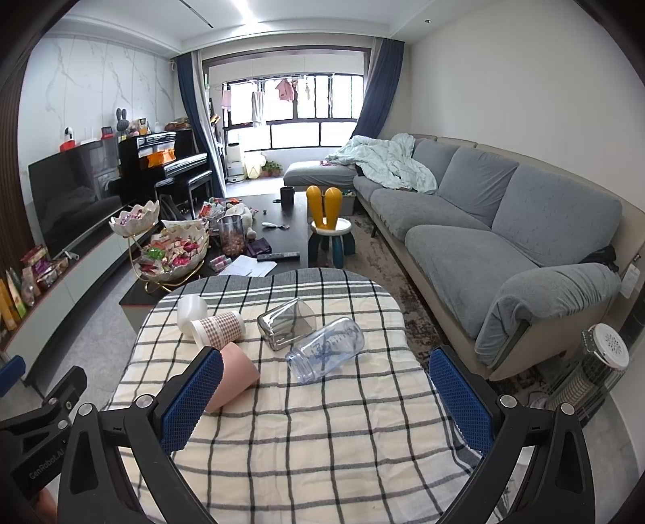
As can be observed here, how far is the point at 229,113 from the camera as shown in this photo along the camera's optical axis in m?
3.484

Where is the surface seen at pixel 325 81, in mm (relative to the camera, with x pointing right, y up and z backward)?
(0, 3496, -3423)

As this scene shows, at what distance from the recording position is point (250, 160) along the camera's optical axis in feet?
13.694

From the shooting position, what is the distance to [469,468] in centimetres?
22.1

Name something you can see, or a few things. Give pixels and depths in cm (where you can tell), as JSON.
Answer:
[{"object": "small heater", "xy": [597, 371]}, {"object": "white cup", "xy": [192, 308], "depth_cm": 43.6}, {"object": "plaid paper cup", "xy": [218, 325], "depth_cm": 40.3}, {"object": "smoky glass cup", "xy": [286, 323]}, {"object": "grey sofa", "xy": [504, 242], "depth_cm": 103.5}, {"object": "clear plastic bottle-cup", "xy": [326, 349]}]

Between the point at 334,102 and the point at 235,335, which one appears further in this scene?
the point at 334,102

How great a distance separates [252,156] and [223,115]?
40.34 inches

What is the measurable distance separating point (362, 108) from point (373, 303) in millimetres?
3157

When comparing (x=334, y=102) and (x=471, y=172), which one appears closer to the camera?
(x=471, y=172)

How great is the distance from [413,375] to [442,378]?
1.070 ft

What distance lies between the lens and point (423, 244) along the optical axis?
1.026m

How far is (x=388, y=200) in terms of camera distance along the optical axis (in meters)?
1.505

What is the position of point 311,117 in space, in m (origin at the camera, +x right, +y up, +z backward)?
(-0.267, 2.931, -3.899)

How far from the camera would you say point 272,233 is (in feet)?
3.562

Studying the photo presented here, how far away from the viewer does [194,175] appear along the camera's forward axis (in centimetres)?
244.3

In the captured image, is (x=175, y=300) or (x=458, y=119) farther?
(x=458, y=119)

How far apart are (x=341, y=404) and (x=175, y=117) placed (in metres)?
3.950

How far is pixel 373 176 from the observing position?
6.528ft
